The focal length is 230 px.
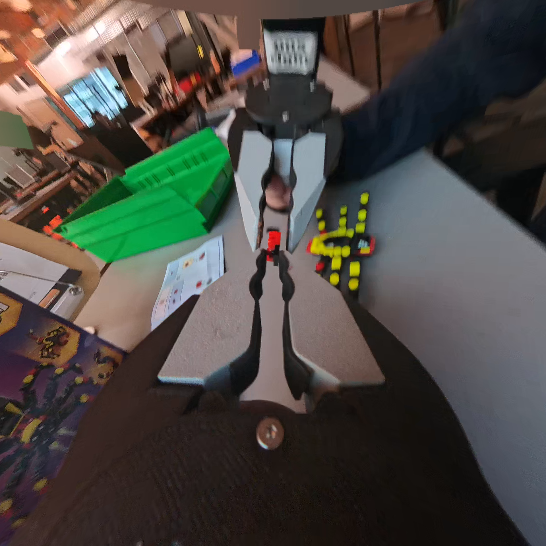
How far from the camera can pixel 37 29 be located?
15.288 feet

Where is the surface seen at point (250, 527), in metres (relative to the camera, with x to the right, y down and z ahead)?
(-0.004, 0.043, 0.038)

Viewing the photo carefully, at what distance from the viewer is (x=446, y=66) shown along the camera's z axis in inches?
10.28

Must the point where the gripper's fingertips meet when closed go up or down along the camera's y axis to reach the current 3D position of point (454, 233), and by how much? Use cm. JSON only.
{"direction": "up", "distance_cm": 2.1}

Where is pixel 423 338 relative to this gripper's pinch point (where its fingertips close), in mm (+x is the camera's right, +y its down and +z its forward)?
(105, 61, 7)

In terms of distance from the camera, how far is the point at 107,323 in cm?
33.1

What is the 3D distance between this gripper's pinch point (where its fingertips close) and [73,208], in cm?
232.4

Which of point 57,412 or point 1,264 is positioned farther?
point 1,264

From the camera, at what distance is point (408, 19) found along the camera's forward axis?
151.27 inches

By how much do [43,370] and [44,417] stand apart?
3.3 centimetres

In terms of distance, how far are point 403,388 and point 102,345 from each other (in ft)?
0.884

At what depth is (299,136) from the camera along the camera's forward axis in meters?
0.194

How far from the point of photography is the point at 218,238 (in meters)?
0.360

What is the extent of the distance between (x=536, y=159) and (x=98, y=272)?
580mm

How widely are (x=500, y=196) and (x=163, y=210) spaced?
0.508 m

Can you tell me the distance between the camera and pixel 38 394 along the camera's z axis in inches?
6.81

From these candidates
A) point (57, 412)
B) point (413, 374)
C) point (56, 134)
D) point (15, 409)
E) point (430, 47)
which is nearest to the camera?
point (413, 374)

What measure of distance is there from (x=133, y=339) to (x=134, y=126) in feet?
11.503

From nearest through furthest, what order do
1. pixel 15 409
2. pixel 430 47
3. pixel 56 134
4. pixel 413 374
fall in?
1. pixel 413 374
2. pixel 15 409
3. pixel 430 47
4. pixel 56 134

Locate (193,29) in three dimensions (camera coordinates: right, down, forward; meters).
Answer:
(-1.525, -4.667, 4.394)

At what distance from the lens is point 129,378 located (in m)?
0.064

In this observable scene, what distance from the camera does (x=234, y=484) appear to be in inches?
1.69

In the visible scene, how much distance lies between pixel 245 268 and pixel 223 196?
372mm

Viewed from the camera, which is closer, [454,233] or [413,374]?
[413,374]

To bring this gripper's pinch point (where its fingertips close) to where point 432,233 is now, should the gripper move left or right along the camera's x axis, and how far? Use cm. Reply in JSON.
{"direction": "right", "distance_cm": 14.8}

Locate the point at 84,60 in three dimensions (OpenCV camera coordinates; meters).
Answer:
(-4.053, -4.568, 4.936)

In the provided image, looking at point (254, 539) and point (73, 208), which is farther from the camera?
point (73, 208)
